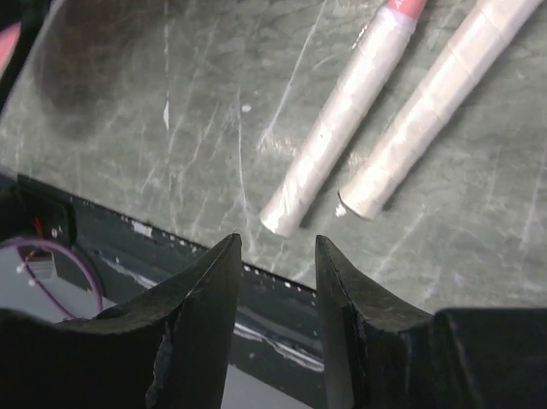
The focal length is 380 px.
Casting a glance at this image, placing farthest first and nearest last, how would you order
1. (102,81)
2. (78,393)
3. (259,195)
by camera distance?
1. (102,81)
2. (259,195)
3. (78,393)

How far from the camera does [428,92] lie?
20.4 centimetres

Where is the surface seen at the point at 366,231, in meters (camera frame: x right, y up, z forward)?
(0.067, -0.019, 0.270)

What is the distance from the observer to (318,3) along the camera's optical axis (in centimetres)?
24.2

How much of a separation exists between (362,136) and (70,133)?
33.3 cm

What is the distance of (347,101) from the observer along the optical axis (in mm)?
228

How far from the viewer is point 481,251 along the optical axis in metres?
0.232

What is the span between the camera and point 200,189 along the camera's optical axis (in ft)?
1.128

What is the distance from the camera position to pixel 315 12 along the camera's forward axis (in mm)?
245

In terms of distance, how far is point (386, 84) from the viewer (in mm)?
234

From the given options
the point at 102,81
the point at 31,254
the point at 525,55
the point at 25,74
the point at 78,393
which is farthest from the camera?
the point at 31,254

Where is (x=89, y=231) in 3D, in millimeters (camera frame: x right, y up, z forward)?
(-216, -32, 455)

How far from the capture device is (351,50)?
0.239 metres

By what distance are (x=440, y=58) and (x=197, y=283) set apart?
178 millimetres

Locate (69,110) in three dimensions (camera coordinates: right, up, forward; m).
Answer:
(-0.219, 0.101, 0.414)

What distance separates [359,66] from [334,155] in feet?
0.187

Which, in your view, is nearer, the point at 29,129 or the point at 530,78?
the point at 530,78

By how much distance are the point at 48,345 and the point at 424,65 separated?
9.17 inches

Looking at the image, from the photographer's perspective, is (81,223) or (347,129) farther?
(81,223)

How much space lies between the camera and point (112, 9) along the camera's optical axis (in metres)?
0.339

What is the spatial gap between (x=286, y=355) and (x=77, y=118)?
32.2 cm

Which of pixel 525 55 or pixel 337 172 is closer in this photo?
pixel 525 55

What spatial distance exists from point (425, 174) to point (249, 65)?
14.9cm
